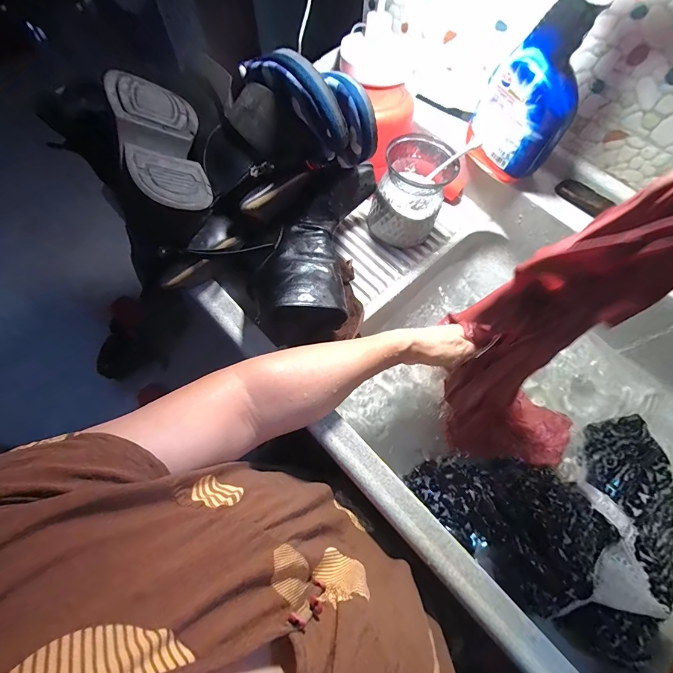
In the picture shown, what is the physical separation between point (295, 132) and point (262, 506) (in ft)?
1.247

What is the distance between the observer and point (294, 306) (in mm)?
365

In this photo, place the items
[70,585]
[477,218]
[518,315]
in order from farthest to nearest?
[477,218] > [518,315] > [70,585]

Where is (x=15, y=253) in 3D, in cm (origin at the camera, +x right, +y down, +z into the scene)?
(-94.5, -24.4, 98.8)

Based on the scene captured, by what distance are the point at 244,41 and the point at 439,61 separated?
2.658ft

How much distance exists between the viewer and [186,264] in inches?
14.88

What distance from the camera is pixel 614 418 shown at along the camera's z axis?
550 millimetres

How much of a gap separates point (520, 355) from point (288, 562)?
0.318m

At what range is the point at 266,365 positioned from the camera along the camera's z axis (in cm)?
33.4

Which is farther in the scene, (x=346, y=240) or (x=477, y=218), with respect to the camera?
(x=477, y=218)

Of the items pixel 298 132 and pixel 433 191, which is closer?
pixel 298 132

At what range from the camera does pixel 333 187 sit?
46.0 cm

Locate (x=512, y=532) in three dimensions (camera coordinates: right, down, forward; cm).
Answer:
(24.0, 26.8, 45.8)

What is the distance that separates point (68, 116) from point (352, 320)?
456mm

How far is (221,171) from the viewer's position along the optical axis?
0.392 meters

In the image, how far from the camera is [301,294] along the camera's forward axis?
0.372m

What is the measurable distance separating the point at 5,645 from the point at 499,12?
0.746 m

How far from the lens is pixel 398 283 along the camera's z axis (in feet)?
1.681

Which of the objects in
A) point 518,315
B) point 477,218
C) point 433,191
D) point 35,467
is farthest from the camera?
point 477,218

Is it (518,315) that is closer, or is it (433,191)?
(518,315)

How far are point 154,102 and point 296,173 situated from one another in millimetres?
174

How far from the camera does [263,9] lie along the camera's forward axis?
1008 millimetres

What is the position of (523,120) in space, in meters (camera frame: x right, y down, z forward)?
(0.249, -0.287, 0.446)
